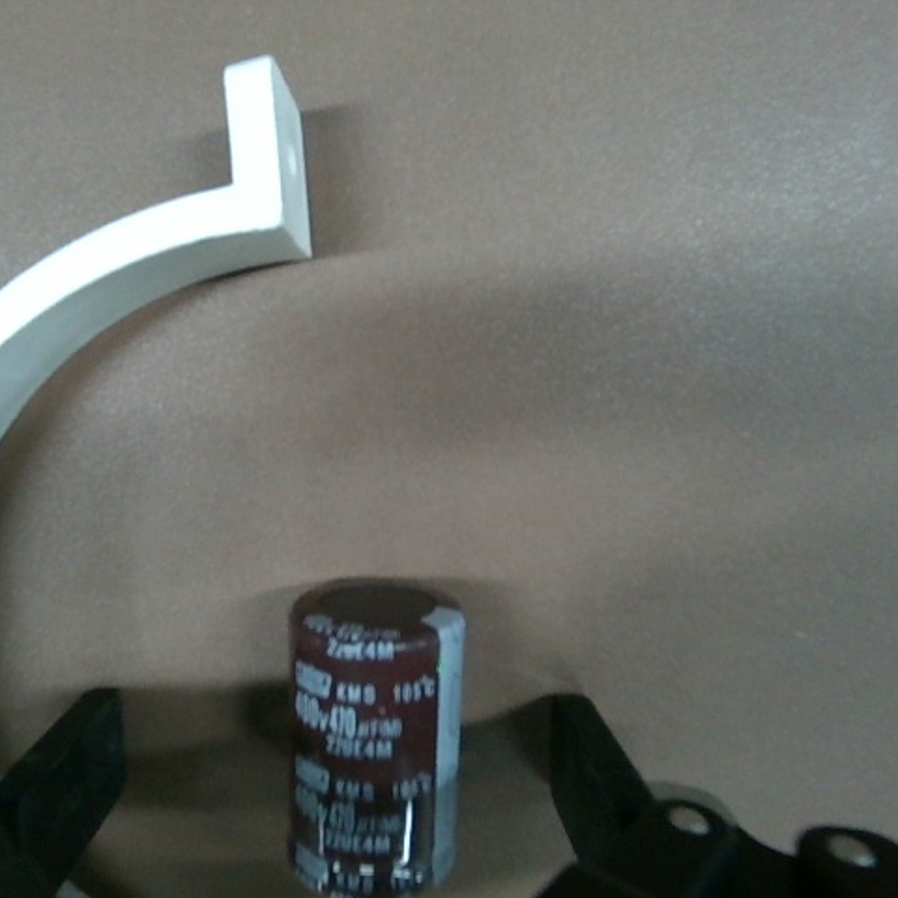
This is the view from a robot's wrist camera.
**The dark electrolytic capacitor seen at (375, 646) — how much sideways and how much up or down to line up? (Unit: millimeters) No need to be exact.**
Jog 9 millimeters to the right and 37 millimeters up.

